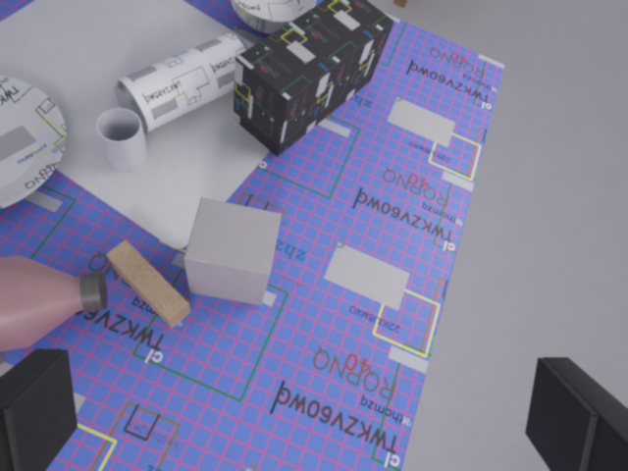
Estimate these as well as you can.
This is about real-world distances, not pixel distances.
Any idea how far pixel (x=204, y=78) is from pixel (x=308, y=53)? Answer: approximately 0.105 meters
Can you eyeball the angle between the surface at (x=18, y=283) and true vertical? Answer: approximately 59°
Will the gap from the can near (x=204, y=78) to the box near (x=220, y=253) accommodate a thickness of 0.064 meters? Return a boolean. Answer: true
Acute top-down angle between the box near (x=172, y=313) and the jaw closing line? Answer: approximately 41°
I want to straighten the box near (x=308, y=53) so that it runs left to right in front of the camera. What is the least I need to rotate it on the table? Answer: approximately 49°
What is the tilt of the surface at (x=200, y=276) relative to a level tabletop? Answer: approximately 90°
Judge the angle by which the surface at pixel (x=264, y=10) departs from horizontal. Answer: approximately 0°
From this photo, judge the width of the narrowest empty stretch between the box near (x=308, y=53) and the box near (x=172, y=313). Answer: approximately 0.171 meters
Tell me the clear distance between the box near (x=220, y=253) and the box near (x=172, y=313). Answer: approximately 0.011 meters
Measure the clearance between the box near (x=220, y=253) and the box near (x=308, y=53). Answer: approximately 0.107 meters
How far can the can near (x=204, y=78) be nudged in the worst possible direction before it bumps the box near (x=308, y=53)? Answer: approximately 0.014 meters
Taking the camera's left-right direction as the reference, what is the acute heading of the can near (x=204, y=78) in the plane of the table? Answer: approximately 41°
